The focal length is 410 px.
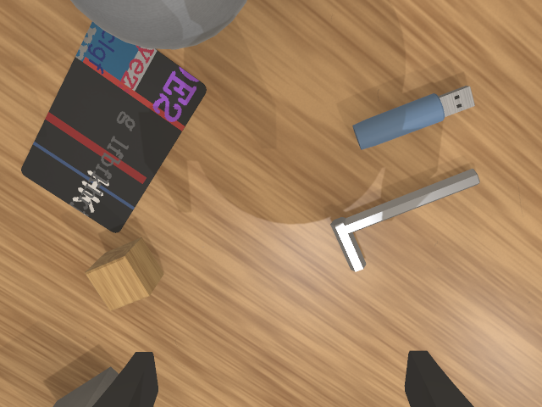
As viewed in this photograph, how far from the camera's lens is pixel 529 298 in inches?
7.72

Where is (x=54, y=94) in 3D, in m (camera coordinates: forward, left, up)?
(0.181, 0.096, 0.048)

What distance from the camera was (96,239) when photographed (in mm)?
204

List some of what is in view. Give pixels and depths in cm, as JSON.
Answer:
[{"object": "hex key", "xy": [394, 209], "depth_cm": 17.9}, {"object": "card", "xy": [111, 126], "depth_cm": 18.3}, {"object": "block", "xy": [125, 274], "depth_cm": 18.3}, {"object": "plug", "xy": [412, 117], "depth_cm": 16.1}]

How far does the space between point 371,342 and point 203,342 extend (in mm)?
89

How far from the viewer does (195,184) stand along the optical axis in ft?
0.623

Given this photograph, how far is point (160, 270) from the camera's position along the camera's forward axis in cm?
20.5

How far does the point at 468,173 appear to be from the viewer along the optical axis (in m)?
0.173

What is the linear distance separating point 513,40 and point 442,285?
11.1 cm

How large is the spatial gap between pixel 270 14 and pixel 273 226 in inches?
3.61

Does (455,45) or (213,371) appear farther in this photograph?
(213,371)

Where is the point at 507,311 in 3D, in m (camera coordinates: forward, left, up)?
(0.199, -0.115, -0.053)

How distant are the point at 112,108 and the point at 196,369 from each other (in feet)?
0.473

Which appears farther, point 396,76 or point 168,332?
point 168,332

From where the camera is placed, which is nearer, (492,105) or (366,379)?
(492,105)

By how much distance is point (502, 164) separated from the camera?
17.6 cm

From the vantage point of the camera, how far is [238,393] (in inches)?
9.04

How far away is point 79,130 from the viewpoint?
0.606ft
